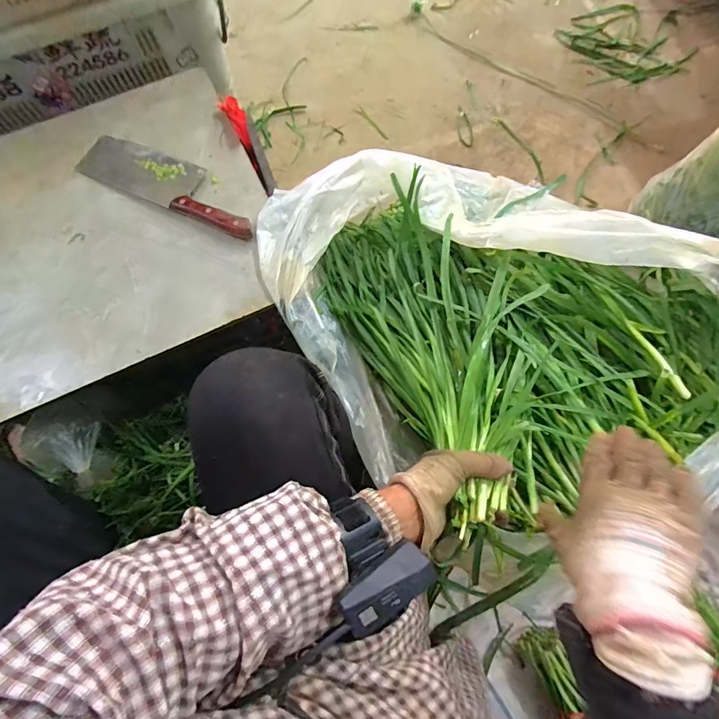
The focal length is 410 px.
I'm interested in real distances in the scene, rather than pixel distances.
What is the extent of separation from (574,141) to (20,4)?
1.058 metres

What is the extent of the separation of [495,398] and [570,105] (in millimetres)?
950

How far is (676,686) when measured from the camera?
0.809 ft

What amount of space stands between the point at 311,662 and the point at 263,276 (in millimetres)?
410

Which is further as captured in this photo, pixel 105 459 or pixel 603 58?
pixel 603 58

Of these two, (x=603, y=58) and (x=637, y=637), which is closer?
(x=637, y=637)

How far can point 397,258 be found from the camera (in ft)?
1.949

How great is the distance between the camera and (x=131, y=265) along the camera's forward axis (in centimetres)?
55.3

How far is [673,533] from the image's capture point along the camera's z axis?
0.301 meters

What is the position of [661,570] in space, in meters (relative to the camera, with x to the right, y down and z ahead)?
(0.209, 0.146, 0.286)

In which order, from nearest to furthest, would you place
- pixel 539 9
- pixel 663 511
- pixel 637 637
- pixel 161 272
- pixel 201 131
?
pixel 637 637 → pixel 663 511 → pixel 161 272 → pixel 201 131 → pixel 539 9

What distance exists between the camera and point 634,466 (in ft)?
1.133

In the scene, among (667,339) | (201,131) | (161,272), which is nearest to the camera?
(667,339)

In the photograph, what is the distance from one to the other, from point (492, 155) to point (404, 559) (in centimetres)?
96.5

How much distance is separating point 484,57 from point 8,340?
1.188m

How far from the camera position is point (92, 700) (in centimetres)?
19.1

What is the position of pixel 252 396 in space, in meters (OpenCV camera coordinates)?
(-0.090, 0.031, 0.348)

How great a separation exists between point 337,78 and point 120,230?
770mm

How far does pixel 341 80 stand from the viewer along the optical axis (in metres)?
1.036

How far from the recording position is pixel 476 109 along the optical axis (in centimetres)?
100.7

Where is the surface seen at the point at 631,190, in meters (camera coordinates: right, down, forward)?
(0.629, -0.390, 0.954)

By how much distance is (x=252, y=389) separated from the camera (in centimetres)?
34.8
